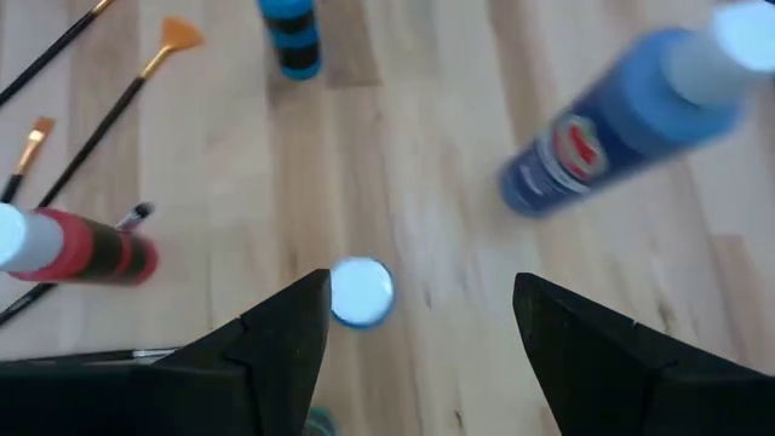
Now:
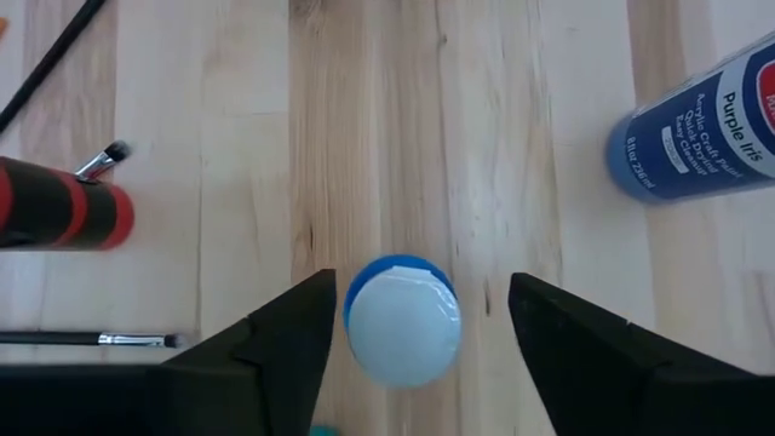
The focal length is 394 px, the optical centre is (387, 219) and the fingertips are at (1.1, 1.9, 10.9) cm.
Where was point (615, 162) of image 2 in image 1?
[505, 191]
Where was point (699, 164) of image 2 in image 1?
[544, 187]
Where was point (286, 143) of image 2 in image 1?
[270, 195]
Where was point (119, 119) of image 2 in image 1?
[144, 186]
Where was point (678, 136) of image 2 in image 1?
[531, 170]
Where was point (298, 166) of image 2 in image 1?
[280, 212]
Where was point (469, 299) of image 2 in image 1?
[412, 297]
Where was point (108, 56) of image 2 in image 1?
[132, 140]
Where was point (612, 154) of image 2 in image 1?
[502, 185]
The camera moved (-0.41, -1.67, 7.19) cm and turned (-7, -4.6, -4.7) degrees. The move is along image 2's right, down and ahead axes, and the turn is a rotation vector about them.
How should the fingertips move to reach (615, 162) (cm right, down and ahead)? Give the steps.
In image 1: (505, 191)
Lens distortion: small
Without the rotation = (505, 191) rotated by (7, 4.6, 4.7) degrees = (547, 152)
Parallax in x = 547 - 615 = -68 px
Pixels from centre = 547 - 387 = 160 px
Depth = (focal length × move right - pixels from centre × move ahead) / parallax = (394 × (-0.41) - 160 × 7.19) / (-68) = (-161.54 - 1150.4) / (-68) = -1311.94 / (-68) = 19.3 cm
Right of the camera = (x - centre x) × depth / focal length = (615 - 387) × 19.3 / 394 = 11.2 cm
Down from the camera = (y - centre y) × depth / focal length = (162 - 219) × 19.3 / 394 = -2.8 cm
From the fingertips = (right, down, depth) - fingertips = (11.2, -2.8, 19.3) - (1.1, 1.9, 10.9) = (10.1, -4.7, 8.4) cm
Between the fingers? no
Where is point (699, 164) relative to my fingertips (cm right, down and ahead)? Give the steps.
In image 1: (544, 187)
Lens distortion: small
Without the rotation = (544, 187) rotated by (7, 4.6, 4.7) degrees = (589, 151)
Parallax in x = 589 - 699 = -110 px
Pixels from centre = 589 - 387 = 202 px
Depth = (focal length × move right - pixels from centre × move ahead) / parallax = (394 × (-0.41) - 202 × 7.19) / (-110) = (-161.54 - 1452.38) / (-110) = -1613.92 / (-110) = 14.7 cm
Right of the camera ≈ 11.8 cm
Down from the camera ≈ -2.1 cm
From the fingertips = (right, down, depth) - fingertips = (11.8, -2.1, 14.7) - (1.1, 1.9, 10.9) = (10.7, -4.0, 3.8) cm
Between the fingers? no
